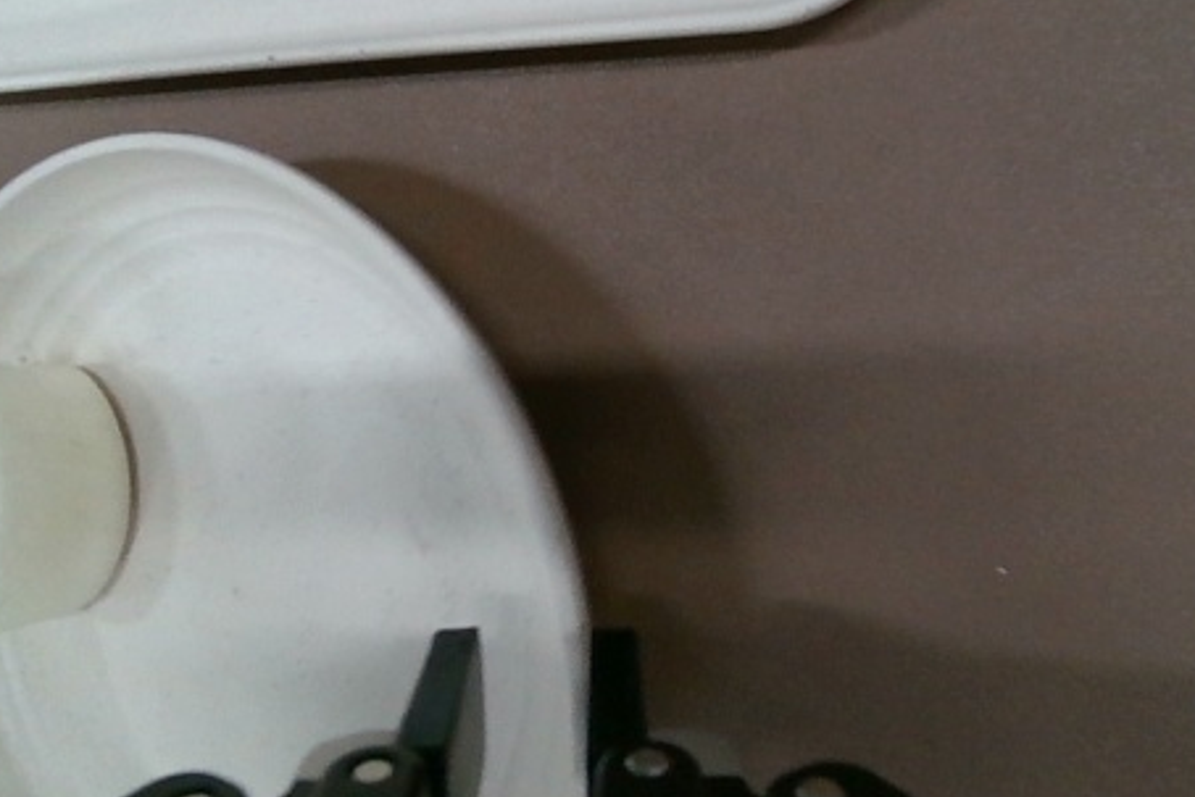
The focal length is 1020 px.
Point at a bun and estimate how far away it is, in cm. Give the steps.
Location: (9, 501)
Opposite edges: (6, 366), (6, 632)
Size in the image = 632 − 366 = 266 px
Actual size ≈ 5.7 cm
Distance from the camera = focal length × actual size / size in the image = 1020 × 5.7 / 266 = 21.9 cm
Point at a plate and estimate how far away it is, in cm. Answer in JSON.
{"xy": [225, 551], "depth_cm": 22.0}
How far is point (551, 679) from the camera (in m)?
0.181
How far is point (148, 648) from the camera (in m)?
0.233
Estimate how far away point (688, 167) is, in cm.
17.9
